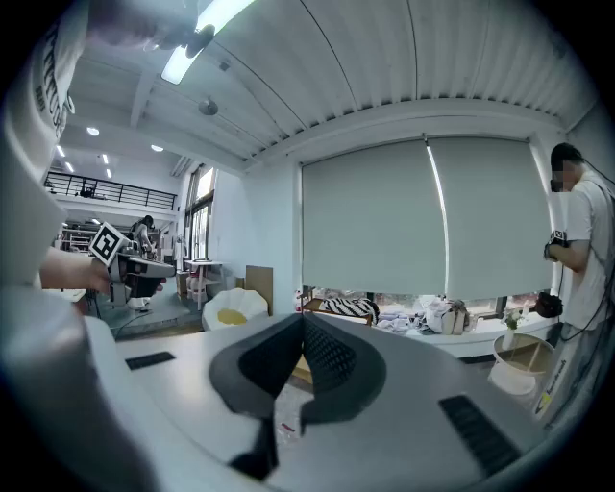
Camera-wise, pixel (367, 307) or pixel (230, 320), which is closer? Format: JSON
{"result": "pixel (367, 307)"}
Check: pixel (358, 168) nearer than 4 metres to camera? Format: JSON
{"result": true}
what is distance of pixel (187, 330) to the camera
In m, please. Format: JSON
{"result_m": 1.48}
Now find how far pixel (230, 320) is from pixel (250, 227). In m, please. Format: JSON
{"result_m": 1.41}
